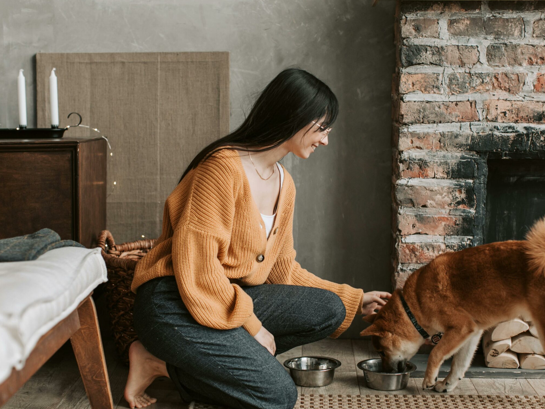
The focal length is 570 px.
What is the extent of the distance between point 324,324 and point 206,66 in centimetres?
121

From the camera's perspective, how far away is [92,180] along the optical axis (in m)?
2.24

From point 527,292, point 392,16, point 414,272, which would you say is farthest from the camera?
point 392,16

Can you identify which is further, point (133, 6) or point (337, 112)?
point (133, 6)

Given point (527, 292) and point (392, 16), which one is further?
point (392, 16)

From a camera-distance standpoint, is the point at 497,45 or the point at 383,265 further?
the point at 383,265

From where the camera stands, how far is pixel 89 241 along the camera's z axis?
7.22ft

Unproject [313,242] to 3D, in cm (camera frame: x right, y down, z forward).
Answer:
(18, 17, 253)

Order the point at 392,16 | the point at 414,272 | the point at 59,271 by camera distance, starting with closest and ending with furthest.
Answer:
the point at 59,271, the point at 414,272, the point at 392,16

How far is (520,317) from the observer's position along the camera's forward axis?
2.07m

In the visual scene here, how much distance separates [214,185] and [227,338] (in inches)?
17.4

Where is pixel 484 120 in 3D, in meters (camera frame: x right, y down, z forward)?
(0.80, -0.32, 2.16)

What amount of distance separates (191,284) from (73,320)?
1.20 ft

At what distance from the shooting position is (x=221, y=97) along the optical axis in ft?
8.11

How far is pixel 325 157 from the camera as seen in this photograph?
248cm

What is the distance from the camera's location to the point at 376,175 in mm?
2477

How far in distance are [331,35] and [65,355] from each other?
1.69 meters

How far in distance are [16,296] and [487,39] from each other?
187 cm

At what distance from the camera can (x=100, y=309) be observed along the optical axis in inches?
98.5

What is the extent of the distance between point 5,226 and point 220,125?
3.06 feet

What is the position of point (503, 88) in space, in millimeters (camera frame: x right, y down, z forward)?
(869, -434, 2141)

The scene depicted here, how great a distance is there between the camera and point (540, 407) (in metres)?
1.79

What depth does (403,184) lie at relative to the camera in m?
2.22
